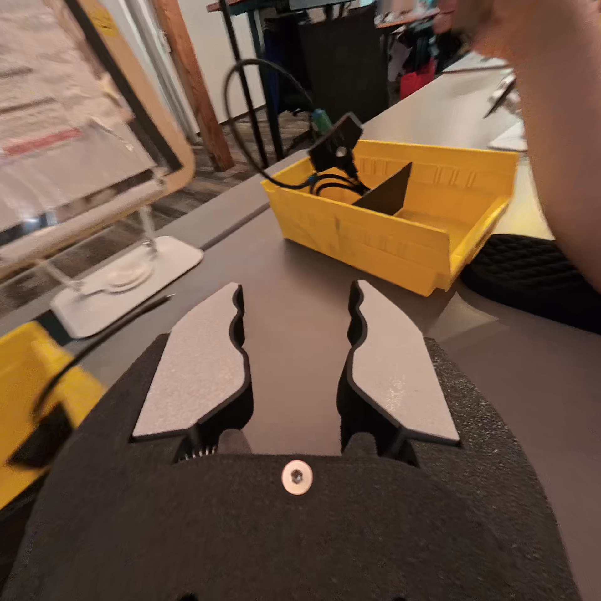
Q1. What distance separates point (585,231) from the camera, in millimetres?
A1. Approx. 227 millimetres.

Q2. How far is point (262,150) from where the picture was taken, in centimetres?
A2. Approx. 190.3 centimetres.

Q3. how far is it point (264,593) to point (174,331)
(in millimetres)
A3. Approx. 74 millimetres.

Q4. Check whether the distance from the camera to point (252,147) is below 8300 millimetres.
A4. Yes.

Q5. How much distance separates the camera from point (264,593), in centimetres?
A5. Approx. 3.7 centimetres.

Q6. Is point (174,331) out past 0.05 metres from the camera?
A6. Yes.

